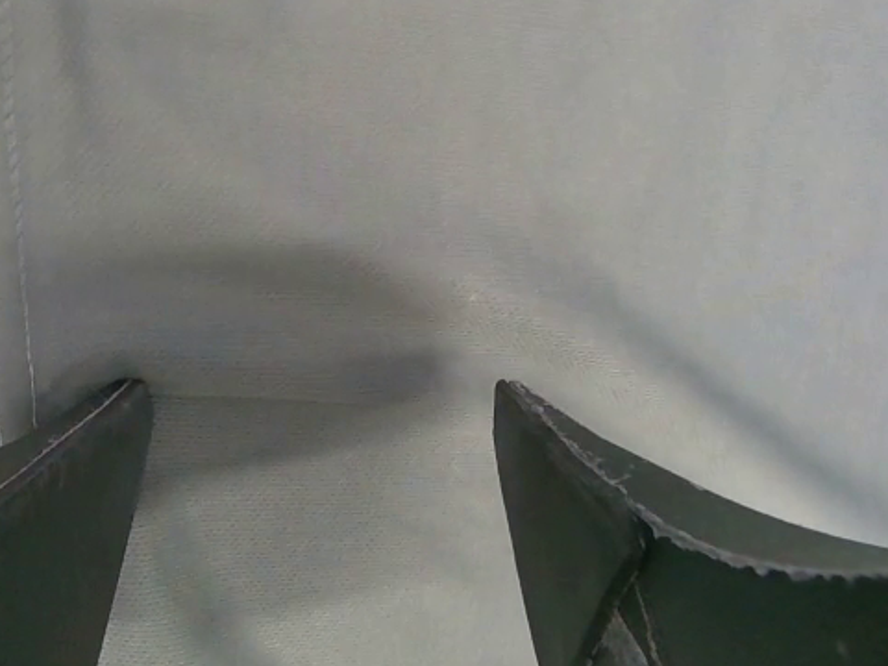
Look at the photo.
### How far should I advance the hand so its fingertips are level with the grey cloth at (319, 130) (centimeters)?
Approximately 3.9 centimeters.

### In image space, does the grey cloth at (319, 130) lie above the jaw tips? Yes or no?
Yes.

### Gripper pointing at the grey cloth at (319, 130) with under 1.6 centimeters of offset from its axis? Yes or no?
No

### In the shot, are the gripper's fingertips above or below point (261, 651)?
Above.

